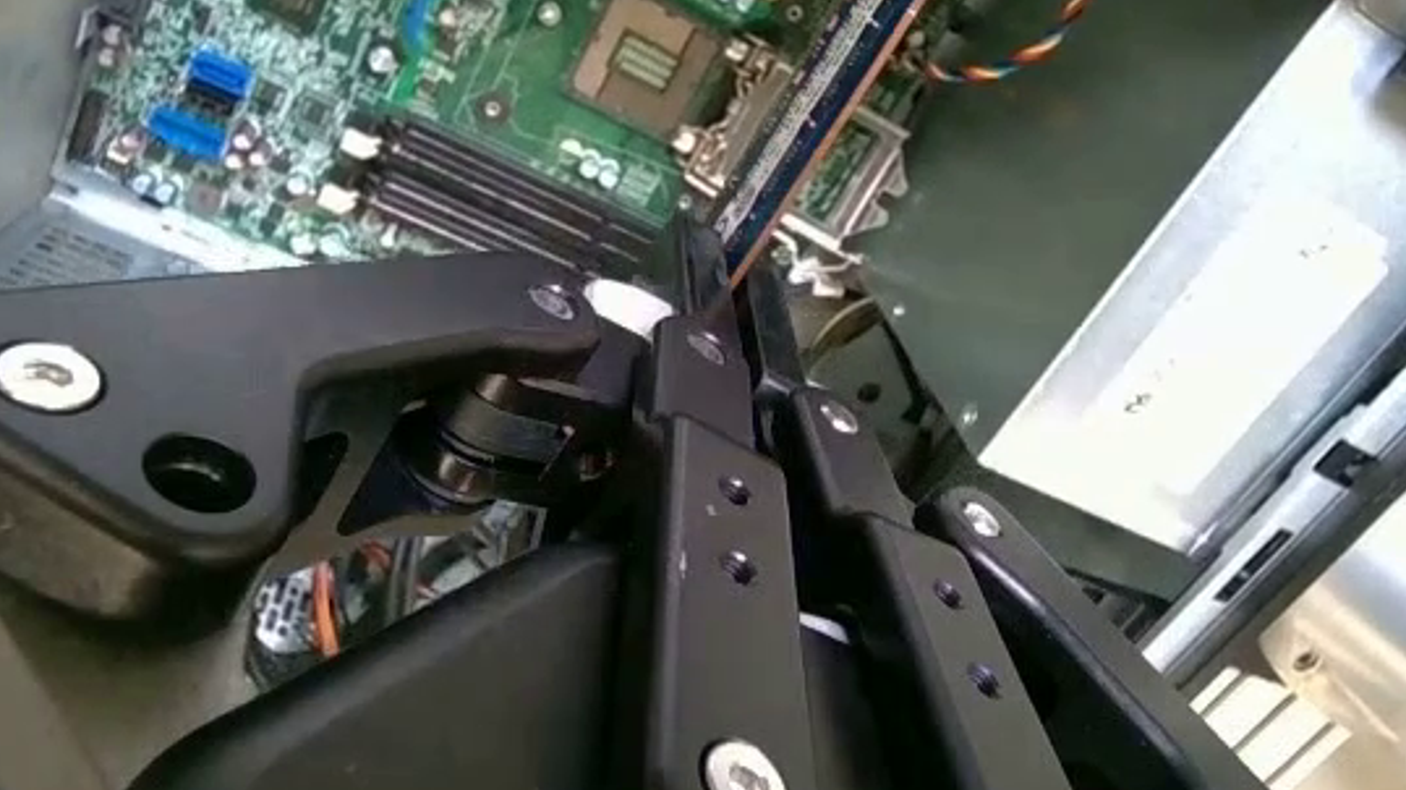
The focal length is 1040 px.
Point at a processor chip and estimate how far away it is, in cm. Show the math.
Position in the image: (644, 71)
Edge pixels: (592, 36), (705, 92)
Size in the image = √((705 − 592)² + (92 − 36)²) = 126 px
Physical size ≈ 4.2 cm
Distance from the camera = focal length × physical size ÷ size in the image = 1040 × 4.2 ÷ 126 = 34.7 cm
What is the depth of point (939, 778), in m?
0.07
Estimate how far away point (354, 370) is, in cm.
8.5
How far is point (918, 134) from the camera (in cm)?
35.3
